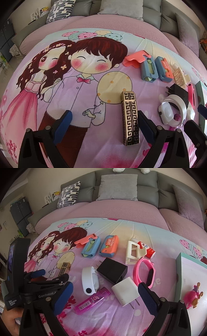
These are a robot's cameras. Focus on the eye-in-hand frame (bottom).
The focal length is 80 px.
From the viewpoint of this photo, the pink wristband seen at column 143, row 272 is 16 centimetres away.
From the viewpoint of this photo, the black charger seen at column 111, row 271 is 15 centimetres away.
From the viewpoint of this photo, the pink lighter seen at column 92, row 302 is 13 centimetres away.
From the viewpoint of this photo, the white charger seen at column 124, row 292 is 12 centimetres away.
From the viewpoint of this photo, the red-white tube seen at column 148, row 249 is 18 centimetres away.
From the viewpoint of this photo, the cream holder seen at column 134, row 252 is 17 centimetres away.
